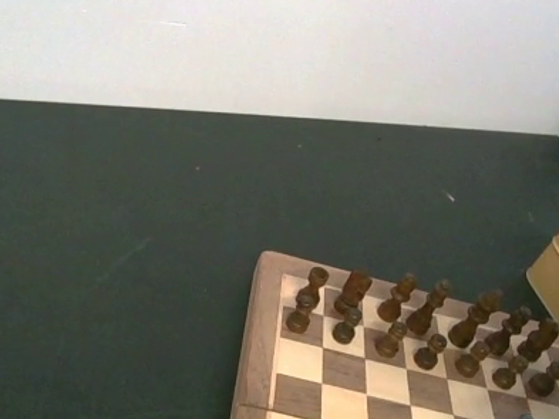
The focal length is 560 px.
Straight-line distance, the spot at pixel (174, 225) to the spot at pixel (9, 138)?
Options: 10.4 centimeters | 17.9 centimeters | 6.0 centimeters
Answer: 17.9 centimeters
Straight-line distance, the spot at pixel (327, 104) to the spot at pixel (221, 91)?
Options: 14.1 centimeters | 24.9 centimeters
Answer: 14.1 centimeters
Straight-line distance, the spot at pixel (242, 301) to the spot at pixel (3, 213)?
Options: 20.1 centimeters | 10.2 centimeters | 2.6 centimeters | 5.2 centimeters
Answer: 20.1 centimeters
